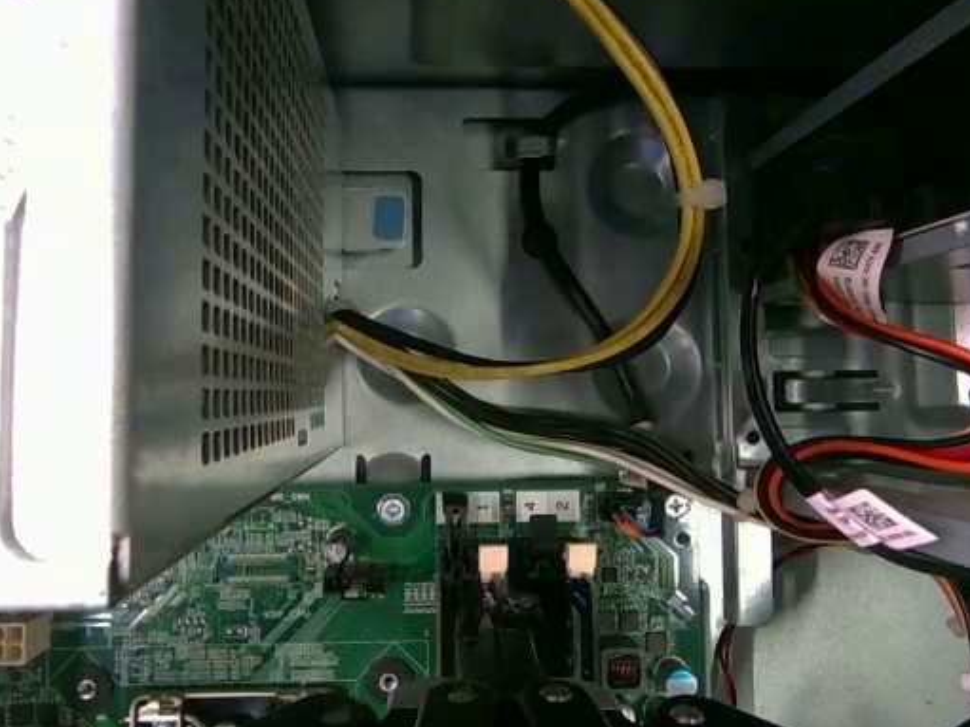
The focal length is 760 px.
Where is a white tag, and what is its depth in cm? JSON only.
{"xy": [851, 264], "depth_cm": 14.1}
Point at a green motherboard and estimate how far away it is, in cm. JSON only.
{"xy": [310, 595], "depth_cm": 19.1}
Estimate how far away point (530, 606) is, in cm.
18.0
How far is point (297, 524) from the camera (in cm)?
19.1
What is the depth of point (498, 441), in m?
0.203
